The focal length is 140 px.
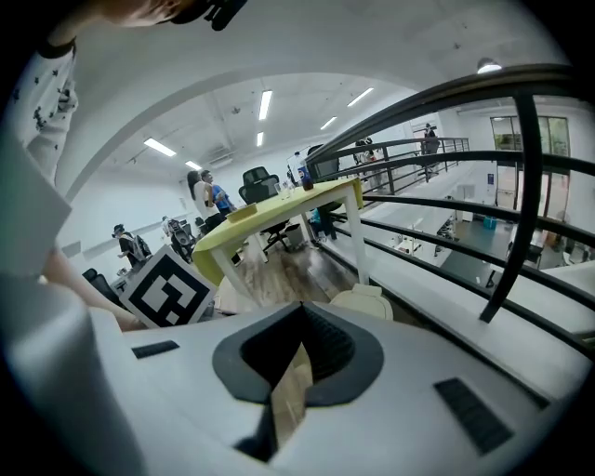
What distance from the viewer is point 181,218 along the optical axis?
473.0 centimetres

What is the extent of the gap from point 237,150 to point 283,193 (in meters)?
5.44

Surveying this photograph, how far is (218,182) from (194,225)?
219.7 centimetres

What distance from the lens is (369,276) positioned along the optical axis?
915 millimetres

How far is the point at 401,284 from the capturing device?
0.74 meters

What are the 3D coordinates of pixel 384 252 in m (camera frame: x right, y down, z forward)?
(0.680, 0.145, 1.057)

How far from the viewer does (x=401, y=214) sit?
170.3 centimetres

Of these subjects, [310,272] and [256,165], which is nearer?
[310,272]

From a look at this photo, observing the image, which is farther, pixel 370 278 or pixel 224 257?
pixel 370 278

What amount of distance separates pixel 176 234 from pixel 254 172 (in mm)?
3621

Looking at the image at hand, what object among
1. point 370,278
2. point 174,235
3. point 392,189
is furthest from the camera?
point 174,235

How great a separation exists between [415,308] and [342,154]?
1553 millimetres

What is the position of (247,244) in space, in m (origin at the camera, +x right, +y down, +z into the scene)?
(-1.145, 0.198, 2.902)

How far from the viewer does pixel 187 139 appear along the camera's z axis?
306.7 centimetres

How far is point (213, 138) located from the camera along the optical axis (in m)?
3.71

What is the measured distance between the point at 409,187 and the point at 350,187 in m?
2.21

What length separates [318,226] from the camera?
174.8 cm

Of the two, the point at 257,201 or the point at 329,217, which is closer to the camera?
the point at 329,217

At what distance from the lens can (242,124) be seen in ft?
11.76

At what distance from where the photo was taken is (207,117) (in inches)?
103.02

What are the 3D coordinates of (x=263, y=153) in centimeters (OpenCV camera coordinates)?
(-148.0, -317.0, 499.4)

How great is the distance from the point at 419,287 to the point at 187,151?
6264 mm

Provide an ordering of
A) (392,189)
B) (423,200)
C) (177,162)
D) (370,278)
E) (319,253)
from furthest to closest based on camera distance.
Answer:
(177,162) > (392,189) > (319,253) > (370,278) > (423,200)
